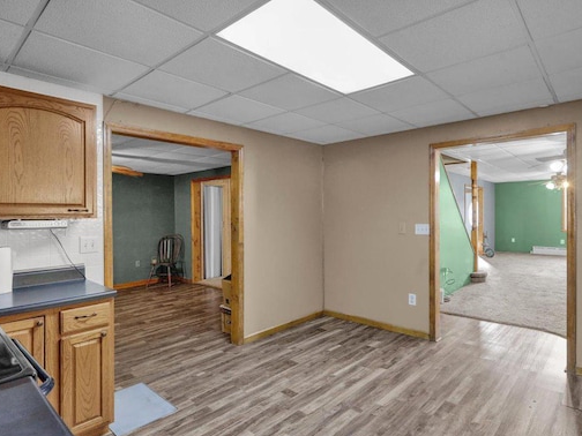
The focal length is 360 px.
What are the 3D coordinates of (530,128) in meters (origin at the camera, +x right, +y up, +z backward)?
(2.20, 0.82, -3.19)

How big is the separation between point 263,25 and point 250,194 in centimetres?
233

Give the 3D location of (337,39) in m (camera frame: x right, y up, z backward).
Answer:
(0.27, 1.00, -2.05)

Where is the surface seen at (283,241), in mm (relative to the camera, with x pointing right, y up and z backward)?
(-81, -293, -4436)

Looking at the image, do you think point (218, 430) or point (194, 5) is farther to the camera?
point (218, 430)

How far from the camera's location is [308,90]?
110 inches

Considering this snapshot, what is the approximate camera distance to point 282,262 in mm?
4422

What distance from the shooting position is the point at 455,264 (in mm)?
6349

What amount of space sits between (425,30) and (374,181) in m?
2.60

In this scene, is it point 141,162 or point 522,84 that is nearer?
point 522,84

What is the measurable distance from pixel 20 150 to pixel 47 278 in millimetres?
912

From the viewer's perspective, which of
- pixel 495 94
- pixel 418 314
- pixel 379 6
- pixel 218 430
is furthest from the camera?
pixel 418 314

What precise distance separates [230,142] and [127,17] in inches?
81.4

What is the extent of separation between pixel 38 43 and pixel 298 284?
342 centimetres

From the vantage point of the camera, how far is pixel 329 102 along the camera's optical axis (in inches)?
121

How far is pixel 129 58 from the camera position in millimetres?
2304

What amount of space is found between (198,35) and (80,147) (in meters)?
1.20

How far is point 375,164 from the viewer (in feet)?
14.4

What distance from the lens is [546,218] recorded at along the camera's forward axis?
10.9 metres

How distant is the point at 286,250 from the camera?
176 inches

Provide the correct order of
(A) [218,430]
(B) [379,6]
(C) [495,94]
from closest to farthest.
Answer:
(B) [379,6] → (A) [218,430] → (C) [495,94]

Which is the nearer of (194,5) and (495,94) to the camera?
(194,5)

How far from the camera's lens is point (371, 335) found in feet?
13.5
